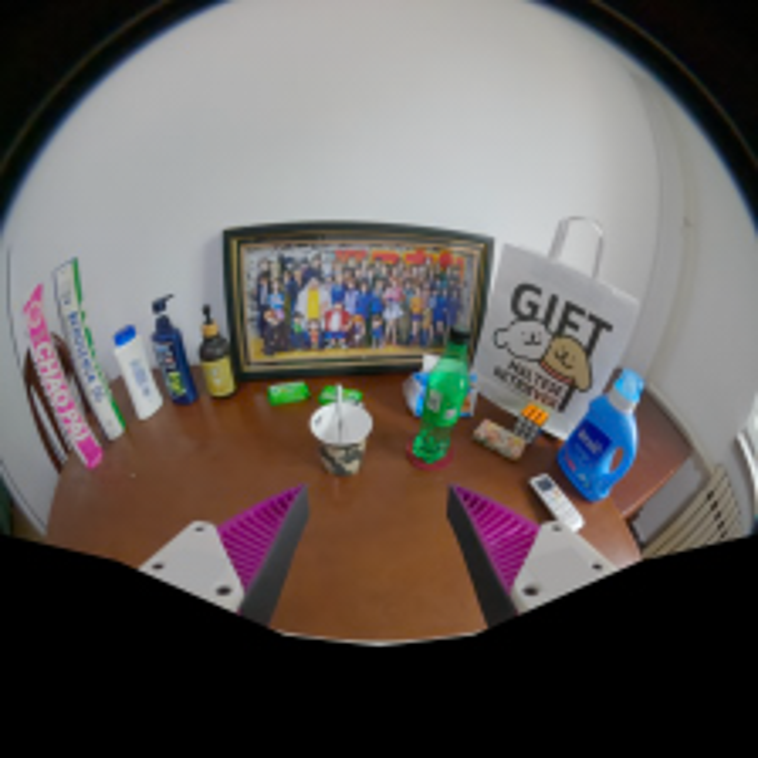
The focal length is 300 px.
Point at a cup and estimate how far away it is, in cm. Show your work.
Location: (340, 431)
Edge pixels: (341, 404), (341, 475)
Size in the image = 475 - 404 = 71 px
Physical size ≈ 11.6 cm
Distance from the camera = focal length · physical size / size in the image = 300 · 11.6 / 71 = 49.0 cm
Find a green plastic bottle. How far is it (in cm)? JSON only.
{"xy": [448, 380], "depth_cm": 40.5}
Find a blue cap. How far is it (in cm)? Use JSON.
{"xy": [130, 336], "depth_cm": 42.9}
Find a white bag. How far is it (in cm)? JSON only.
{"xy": [553, 336], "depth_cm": 51.1}
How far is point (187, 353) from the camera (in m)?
0.669
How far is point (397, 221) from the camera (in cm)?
62.1
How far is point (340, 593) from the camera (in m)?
0.305
